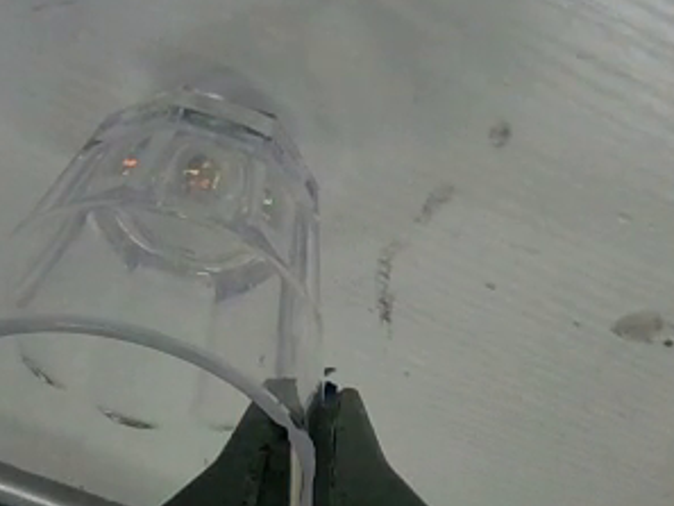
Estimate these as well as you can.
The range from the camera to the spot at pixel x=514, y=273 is 20.6 cm.
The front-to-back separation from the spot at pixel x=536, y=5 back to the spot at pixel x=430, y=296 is 4.4 cm.
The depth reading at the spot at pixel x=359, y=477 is 10.9 cm.
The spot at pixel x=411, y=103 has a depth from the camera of 18.5 cm.
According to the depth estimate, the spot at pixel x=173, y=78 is 19.0 cm from the camera.
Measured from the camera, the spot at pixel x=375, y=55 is 18.0 cm away.
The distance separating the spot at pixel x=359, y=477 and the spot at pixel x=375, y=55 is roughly 9.8 cm.
